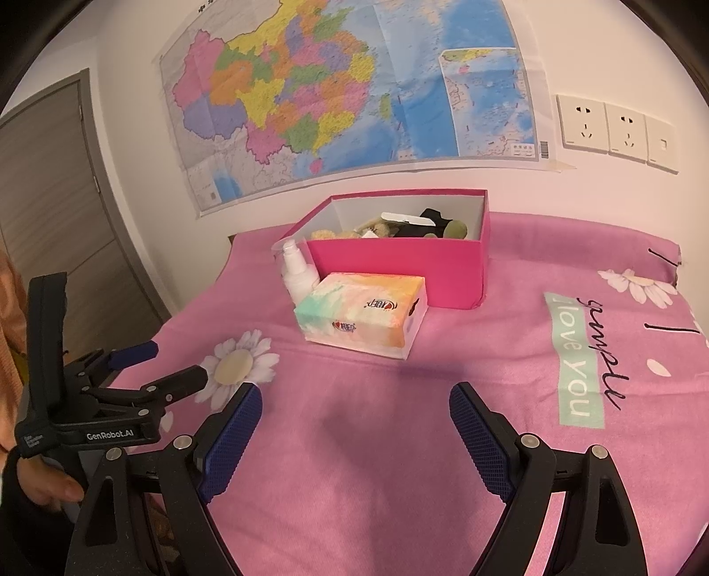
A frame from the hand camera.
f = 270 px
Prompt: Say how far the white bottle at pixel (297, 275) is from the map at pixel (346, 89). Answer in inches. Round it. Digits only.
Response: 14

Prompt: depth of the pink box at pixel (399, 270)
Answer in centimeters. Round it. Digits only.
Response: 31

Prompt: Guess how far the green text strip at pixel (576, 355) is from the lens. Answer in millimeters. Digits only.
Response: 202

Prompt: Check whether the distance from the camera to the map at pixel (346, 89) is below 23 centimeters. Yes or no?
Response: No

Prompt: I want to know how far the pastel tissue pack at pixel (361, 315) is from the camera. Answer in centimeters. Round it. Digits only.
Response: 26

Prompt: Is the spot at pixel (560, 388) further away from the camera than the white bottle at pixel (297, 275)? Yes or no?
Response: No

